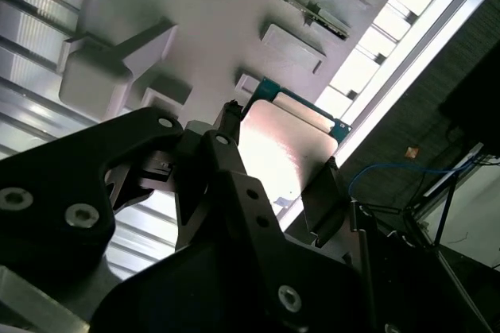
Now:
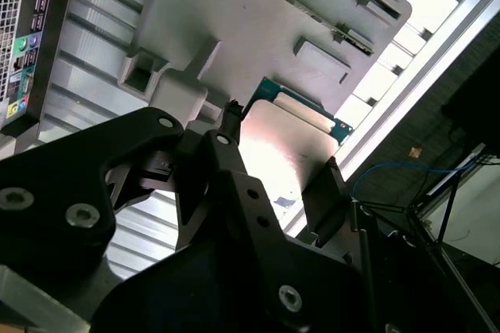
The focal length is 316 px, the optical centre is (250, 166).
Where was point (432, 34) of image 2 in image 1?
[417, 17]
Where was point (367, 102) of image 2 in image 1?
[347, 95]
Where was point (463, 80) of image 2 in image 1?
[461, 78]
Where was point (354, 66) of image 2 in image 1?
[329, 53]
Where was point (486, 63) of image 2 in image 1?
[485, 59]
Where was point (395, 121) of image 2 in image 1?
[378, 116]
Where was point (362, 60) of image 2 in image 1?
[337, 46]
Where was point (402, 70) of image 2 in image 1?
[385, 58]
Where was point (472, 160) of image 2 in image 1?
[470, 160]
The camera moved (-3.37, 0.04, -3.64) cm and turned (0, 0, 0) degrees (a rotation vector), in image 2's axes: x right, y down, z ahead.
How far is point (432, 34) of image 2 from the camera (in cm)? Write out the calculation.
In image 1: (417, 17)
Lens distortion: small
Corrected for the turn = (417, 17) rotated by (0, 0, 0) degrees = (417, 17)
Disparity in y = 17 - 34 = -17 px
Pixels from centre = 17 - 166 = -149 px
Depth = (focal length * move down - pixels from centre * move ahead) / disparity = (316 * 0.04 - (-149) * (-3.64)) / (-17) = (12.64 - 542.36) / (-17) = -529.72 / (-17) = 31.2 cm
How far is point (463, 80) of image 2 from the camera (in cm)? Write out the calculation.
In image 1: (461, 78)
Lens distortion: small
Corrected for the turn = (461, 78) rotated by (0, 0, 0) degrees = (461, 78)
Disparity in x = 461 - 463 = -2 px, too small to triangulate
Depth: about 108.6 cm
